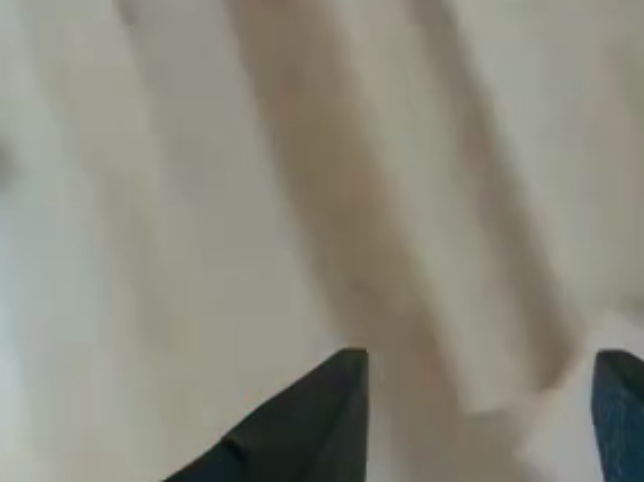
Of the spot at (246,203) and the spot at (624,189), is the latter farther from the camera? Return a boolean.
false
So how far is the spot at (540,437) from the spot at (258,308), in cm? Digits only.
11.9
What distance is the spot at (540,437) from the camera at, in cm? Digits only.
25.8
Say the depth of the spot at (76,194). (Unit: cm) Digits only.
32.7
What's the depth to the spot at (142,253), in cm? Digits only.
31.5
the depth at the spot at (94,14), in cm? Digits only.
33.6
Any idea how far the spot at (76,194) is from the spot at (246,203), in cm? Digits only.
7.6
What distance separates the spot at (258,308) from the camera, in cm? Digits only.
29.7
